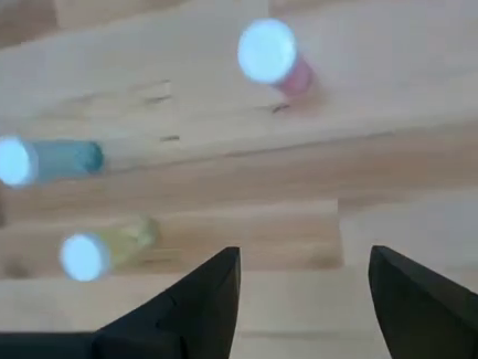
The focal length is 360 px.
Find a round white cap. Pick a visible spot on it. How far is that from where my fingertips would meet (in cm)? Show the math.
Where the fingertips would meet: at (308, 263), depth: about 10.9 cm
Round white cap: at (14, 158), depth: about 19.4 cm
Ahead = object depth - fingertip depth = 19.4 - 10.9 = 8.5 cm
Right of the fingertips: about -15.2 cm
Down from the fingertips: about -4.2 cm
Distance = sqrt(ahead^2 + right^2 + down^2) = sqrt(8.5^2 + (-15.2)^2 + (-4.2)^2) = 17.9 cm
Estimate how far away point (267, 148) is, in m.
0.225
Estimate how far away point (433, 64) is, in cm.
19.6
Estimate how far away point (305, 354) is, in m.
0.240
